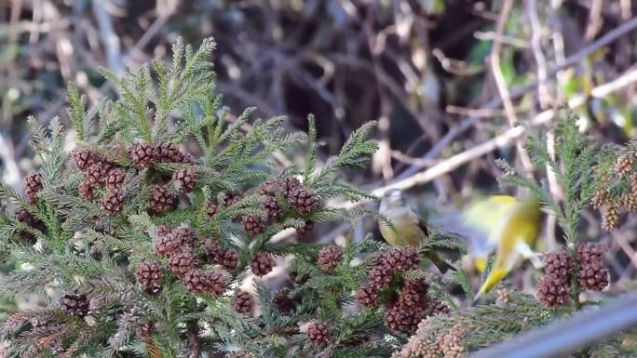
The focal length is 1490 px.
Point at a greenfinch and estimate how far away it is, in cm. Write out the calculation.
Pixel: (504, 234)
Endpoints: (476, 301), (513, 197)
Span in the image = sqrt((513 - 476)^2 + (301 - 197)^2) = 110 px
Actual span: about 10.8 cm
Depth = focal length * actual span / span in the image = 1490 * 10.8 / 110 = 146.3 cm
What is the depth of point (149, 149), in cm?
99.6
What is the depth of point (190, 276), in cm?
94.6
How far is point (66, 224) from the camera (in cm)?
99.8
